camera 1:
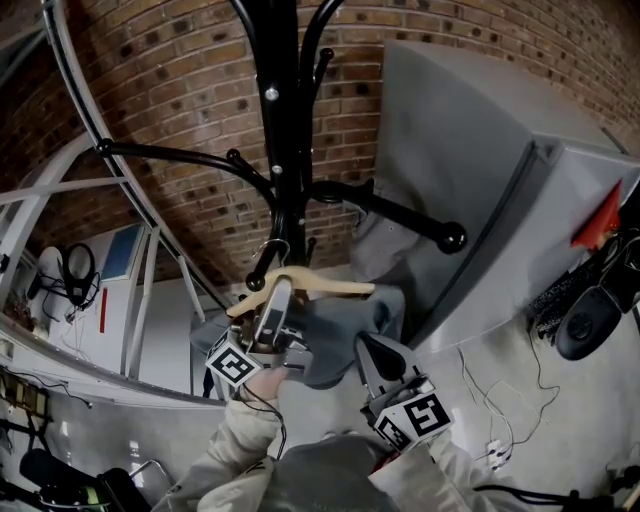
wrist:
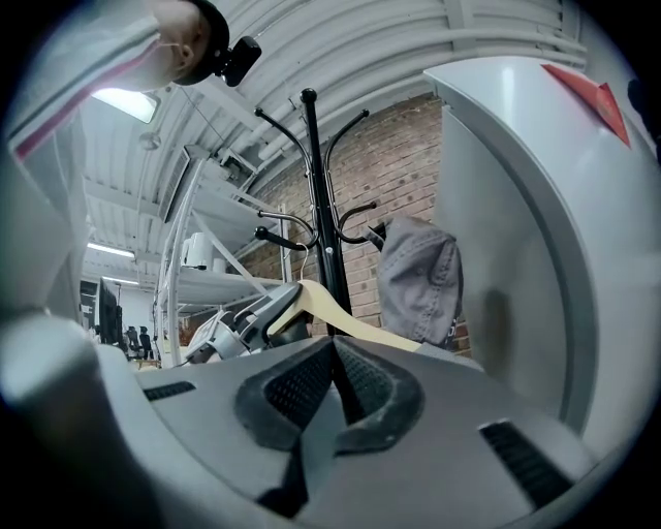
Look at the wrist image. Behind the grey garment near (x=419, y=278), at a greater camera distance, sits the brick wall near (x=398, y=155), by 58.4 centimetres.
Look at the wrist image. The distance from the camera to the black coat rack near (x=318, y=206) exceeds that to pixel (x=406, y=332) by 13.9 centimetres.
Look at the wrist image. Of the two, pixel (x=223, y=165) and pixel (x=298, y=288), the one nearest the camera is pixel (x=298, y=288).
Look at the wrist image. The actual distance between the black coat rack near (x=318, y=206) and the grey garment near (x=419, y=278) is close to 23.2 centimetres.
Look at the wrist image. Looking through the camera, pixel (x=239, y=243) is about 120.1 centimetres away.
